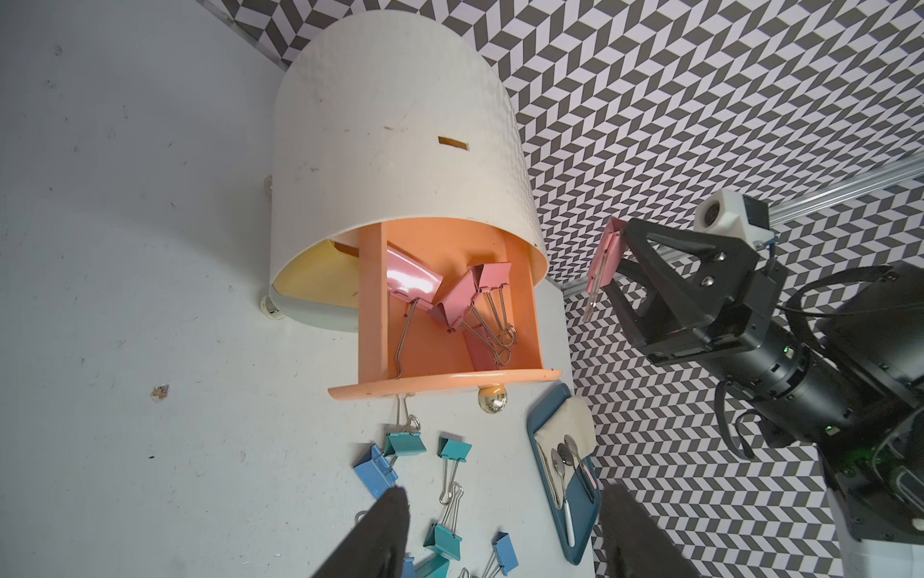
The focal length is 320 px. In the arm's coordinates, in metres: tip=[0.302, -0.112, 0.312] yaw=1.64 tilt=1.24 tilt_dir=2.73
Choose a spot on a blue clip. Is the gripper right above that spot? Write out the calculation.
Blue clip: at (373, 470)
Where the gripper would land: (181, 504)
Gap right in the picture ≈ 0.151 m
Gap up in the picture ≈ 0.031 m
Picture right, in the arm's axes = (cos(yaw), sin(yaw)) = (cos(1.64), sin(1.64)) = (-0.069, 0.998)
Picture up, in the arm's axes = (-sin(yaw), cos(yaw)) = (-0.998, -0.069)
Move = gap right · picture right + gap up · picture up = 0.151 · (-0.069, 0.998) + 0.031 · (-0.998, -0.069) = (-0.041, 0.149) m
New position = tip + move = (0.302, -0.112) + (-0.041, 0.149) = (0.261, 0.037) m
Distance to move = √((-0.041)² + 0.149²) = 0.155 m
Lined up (within 0.02 m)? 0.155 ≥ 0.02, so no
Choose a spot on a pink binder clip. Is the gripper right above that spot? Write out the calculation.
Pink binder clip: at (611, 249)
Where the gripper would land: (181, 504)
Gap right in the picture ≈ 0.129 m
Gap up in the picture ≈ 0.160 m
Picture right, in the arm's axes = (cos(yaw), sin(yaw)) = (cos(1.64), sin(1.64)) = (-0.069, 0.998)
Picture up, in the arm's axes = (-sin(yaw), cos(yaw)) = (-0.998, -0.069)
Move = gap right · picture right + gap up · picture up = 0.129 · (-0.069, 0.998) + 0.160 · (-0.998, -0.069) = (-0.169, 0.118) m
New position = tip + move = (0.302, -0.112) + (-0.169, 0.118) = (0.133, 0.006) m
Distance to move = √((-0.169)² + 0.118²) = 0.206 m
Lined up (within 0.02 m)? 0.206 ≥ 0.02, so no
